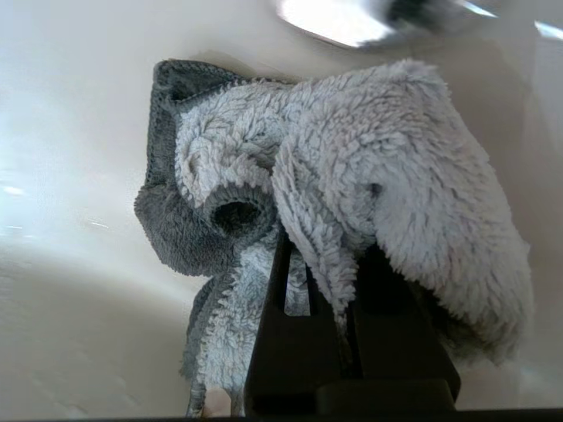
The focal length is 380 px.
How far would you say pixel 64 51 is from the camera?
13.9 centimetres

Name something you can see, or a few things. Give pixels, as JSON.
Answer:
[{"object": "towel", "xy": [389, 176]}]

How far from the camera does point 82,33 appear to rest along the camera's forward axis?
135 mm

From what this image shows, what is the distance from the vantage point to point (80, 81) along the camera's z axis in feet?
0.471

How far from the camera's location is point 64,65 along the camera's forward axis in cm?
14.1

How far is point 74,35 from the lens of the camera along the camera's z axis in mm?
136
